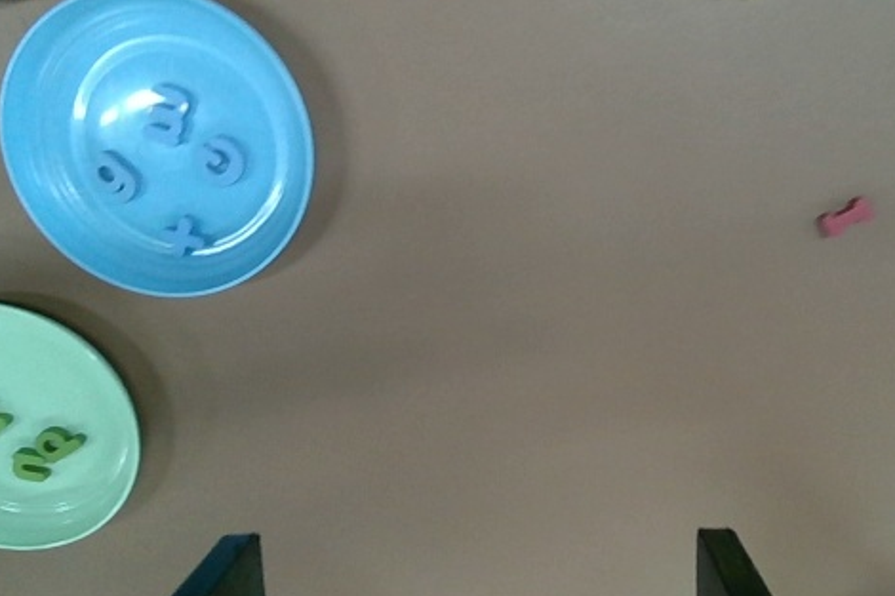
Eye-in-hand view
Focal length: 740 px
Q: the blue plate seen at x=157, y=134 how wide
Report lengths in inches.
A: ~7.9 inches.
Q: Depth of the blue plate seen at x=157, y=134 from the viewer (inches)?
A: ~19.1 inches.
